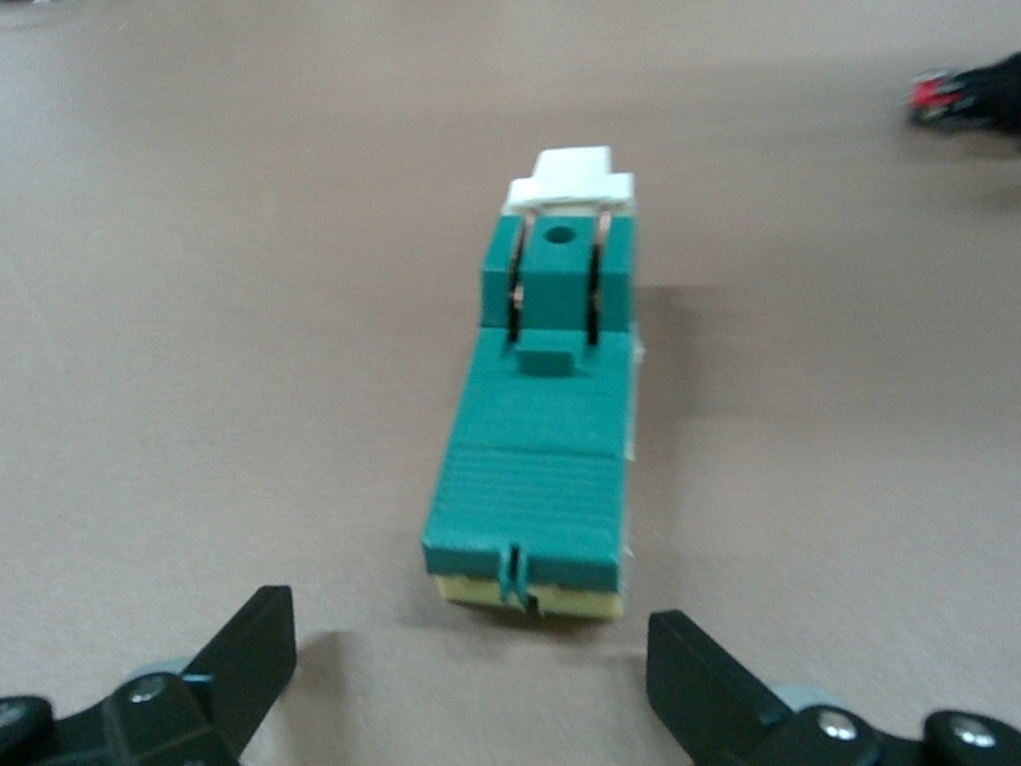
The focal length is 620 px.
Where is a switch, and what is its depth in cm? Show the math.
Location: (543, 431)
Edge pixels: (468, 372), (635, 386)
Span in pixels = √((635 − 468)² + (386 − 372)²) = 168 px
Actual span ≈ 4.4 cm
Depth = focal length × actual span ÷ span in pixels = 620 × 4.4 ÷ 168 = 16.2 cm
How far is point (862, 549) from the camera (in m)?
0.154
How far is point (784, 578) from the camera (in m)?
0.151
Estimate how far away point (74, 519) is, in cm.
18.5
